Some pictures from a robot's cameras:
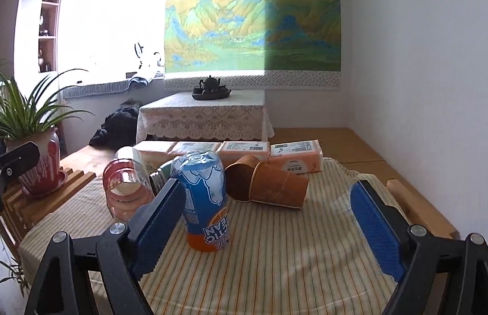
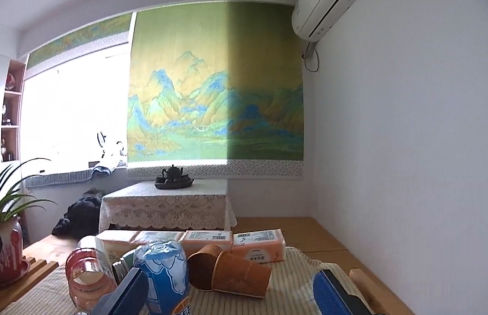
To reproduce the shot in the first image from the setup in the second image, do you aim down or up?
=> down
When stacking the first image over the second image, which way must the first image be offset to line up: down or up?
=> down
